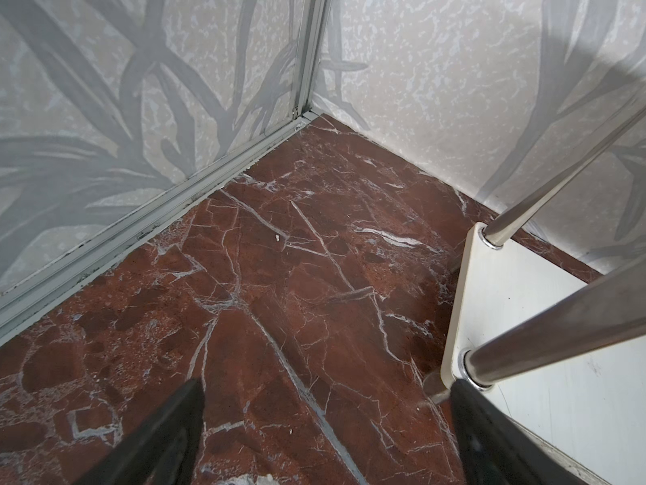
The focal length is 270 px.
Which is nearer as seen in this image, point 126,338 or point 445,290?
point 126,338

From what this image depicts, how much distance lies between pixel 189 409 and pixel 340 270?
0.241 metres

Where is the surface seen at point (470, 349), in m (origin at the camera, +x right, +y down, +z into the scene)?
(0.122, 0.082, 0.222)

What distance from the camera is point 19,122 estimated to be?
0.220 m

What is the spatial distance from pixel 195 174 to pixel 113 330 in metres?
0.251

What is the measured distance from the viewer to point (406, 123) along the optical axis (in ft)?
1.628

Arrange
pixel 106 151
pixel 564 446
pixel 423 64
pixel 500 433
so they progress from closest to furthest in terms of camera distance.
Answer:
pixel 500 433
pixel 564 446
pixel 106 151
pixel 423 64

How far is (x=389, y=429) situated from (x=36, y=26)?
400mm

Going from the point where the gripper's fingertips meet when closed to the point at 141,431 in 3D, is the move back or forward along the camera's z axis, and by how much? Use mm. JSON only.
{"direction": "back", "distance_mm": 23}

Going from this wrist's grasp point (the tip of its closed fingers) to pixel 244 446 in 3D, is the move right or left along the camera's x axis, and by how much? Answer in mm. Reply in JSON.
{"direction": "left", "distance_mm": 60}

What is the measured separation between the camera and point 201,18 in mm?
307

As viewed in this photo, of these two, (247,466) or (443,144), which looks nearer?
(247,466)

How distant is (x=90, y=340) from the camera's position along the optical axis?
222 millimetres

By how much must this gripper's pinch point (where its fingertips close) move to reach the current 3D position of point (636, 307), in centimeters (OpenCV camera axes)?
(13.8, -2.3, 2.3)

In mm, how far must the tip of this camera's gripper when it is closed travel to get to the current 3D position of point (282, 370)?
162

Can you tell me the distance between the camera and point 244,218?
0.329 metres

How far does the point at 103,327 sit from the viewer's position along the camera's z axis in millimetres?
229

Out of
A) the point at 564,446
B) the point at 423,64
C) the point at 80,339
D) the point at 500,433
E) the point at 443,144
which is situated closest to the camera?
the point at 500,433

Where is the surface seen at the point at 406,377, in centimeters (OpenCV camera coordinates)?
(8.2, 12.3, 26.4)

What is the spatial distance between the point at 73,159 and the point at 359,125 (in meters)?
0.439

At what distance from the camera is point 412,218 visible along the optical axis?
0.405 m

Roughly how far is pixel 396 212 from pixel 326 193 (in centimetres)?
10.9

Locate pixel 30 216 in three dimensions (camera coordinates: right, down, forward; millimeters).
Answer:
(-271, -23, 259)

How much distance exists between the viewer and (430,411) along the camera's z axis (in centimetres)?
25.1

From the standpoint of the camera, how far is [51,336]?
0.217 meters

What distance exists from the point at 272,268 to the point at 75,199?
0.211 metres

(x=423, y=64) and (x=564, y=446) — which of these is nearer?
(x=564, y=446)
